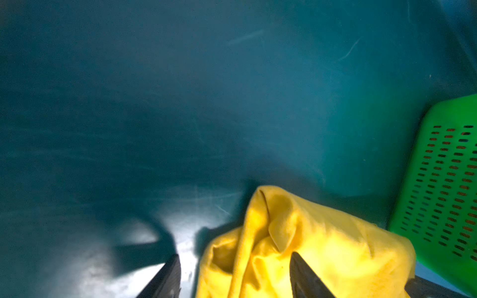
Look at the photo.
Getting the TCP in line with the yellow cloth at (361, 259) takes 111 millimeters to the right and 54 millimeters down.
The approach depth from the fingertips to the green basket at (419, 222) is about 86 millimeters.
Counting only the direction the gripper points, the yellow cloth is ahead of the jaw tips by 29 millimeters.
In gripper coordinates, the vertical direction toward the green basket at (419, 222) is down.
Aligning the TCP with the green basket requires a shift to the right.
